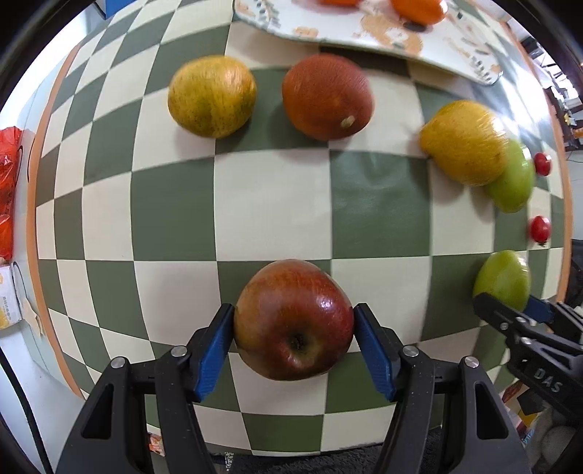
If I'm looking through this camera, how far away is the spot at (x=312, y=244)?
150 mm.
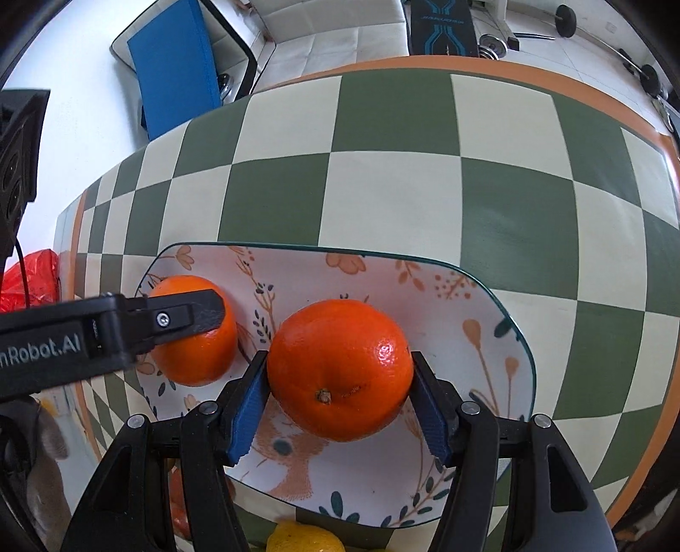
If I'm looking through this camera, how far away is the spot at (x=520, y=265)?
118 mm.
